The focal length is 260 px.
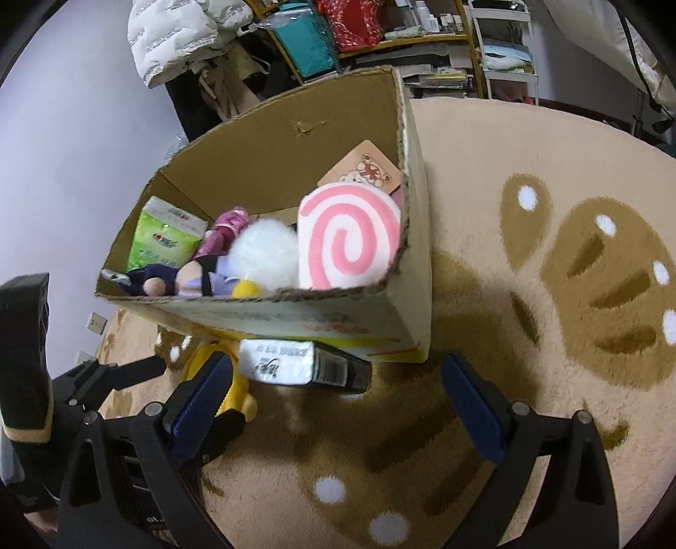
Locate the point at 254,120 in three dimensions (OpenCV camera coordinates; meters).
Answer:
(-0.061, -0.119, 0.160)

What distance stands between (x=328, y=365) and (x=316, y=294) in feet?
0.199

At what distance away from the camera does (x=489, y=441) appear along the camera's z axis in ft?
0.198

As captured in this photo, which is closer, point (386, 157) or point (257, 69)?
point (386, 157)

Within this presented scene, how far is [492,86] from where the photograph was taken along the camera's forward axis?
598 millimetres

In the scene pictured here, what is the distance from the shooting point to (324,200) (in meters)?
0.126

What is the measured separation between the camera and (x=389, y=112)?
0.466 ft

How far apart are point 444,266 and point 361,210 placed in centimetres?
8.2

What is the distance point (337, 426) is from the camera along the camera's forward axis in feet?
0.480

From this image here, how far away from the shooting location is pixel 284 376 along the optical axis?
105 mm

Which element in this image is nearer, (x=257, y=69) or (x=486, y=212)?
(x=486, y=212)

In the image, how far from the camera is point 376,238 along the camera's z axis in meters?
0.112

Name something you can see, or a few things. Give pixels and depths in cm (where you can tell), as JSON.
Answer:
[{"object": "round rug", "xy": [527, 295], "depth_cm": 13.2}, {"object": "white-and-black tissue pack", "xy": [295, 362], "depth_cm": 10.6}, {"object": "white fluffy toy", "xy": [262, 253], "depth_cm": 13.4}, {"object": "white padded jacket", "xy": [177, 30]}, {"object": "pink swirl cushion", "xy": [350, 236], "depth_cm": 11.5}]

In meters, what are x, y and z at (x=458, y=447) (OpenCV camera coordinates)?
(0.068, 0.094, 0.112)

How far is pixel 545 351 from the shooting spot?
0.113 meters

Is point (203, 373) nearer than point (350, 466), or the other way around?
point (203, 373)

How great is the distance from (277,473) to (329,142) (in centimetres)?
24.0

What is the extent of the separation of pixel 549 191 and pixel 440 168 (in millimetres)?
104
